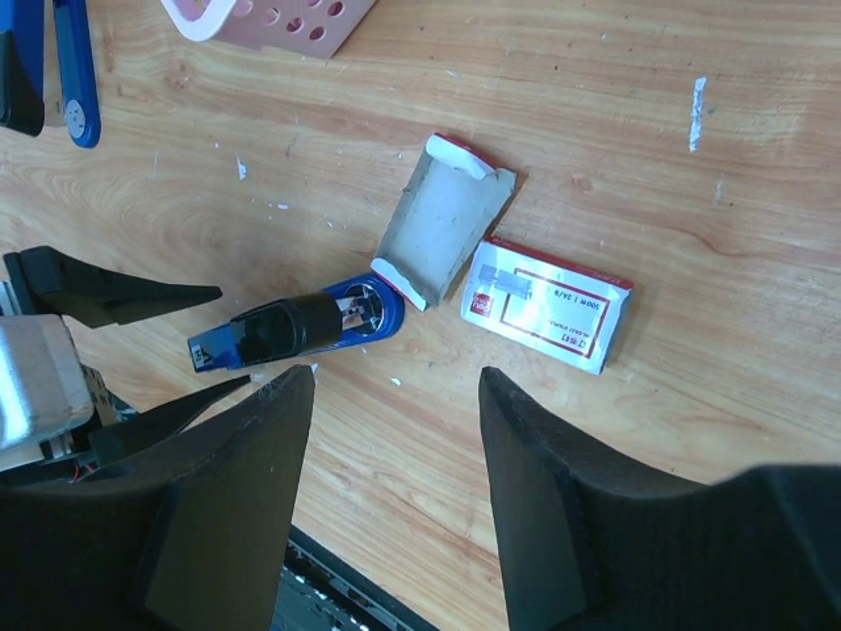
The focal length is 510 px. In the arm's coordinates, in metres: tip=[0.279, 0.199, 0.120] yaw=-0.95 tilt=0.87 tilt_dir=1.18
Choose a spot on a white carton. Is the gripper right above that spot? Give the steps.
White carton: at (553, 305)
Spot straight below the gripper: (514, 327)
Offset right in the image ≈ 0.018 m
Offset up in the image ≈ 0.012 m
Image right, in the arm's axes = (cos(yaw), sin(yaw)) = (cos(-0.95), sin(-0.95)) = (0.582, -0.813)
Image up, in the arm's axes = (-sin(yaw), cos(yaw)) = (0.813, 0.582)
Move = offset right * image right + offset up * image up = 0.018 * (0.582, -0.813) + 0.012 * (0.813, 0.582) = (0.020, -0.008) m
Target = tip + move = (0.279, 0.199) + (0.020, -0.008) = (0.299, 0.191) m
Distance to move = sqrt(0.020^2 + (-0.008)^2) = 0.022 m
Lined up (within 0.02 m)? 0.022 >= 0.02, so no
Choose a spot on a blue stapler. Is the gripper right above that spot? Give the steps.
Blue stapler: at (30, 86)
Spot straight below the gripper: (514, 327)
Offset right in the image ≈ -0.354 m
Offset up in the image ≈ 0.143 m
Image right, in the arm's axes = (cos(yaw), sin(yaw)) = (cos(-0.95), sin(-0.95)) = (0.582, -0.813)
Image up, in the arm's axes = (-sin(yaw), cos(yaw)) = (0.813, 0.582)
Move = offset right * image right + offset up * image up = -0.354 * (0.582, -0.813) + 0.143 * (0.813, 0.582) = (-0.090, 0.371) m
Target = tip + move = (0.279, 0.199) + (-0.090, 0.371) = (0.189, 0.570) m
Distance to move = sqrt((-0.090)^2 + 0.371^2) = 0.382 m
Lined up (within 0.02 m)? 0.382 >= 0.02, so no
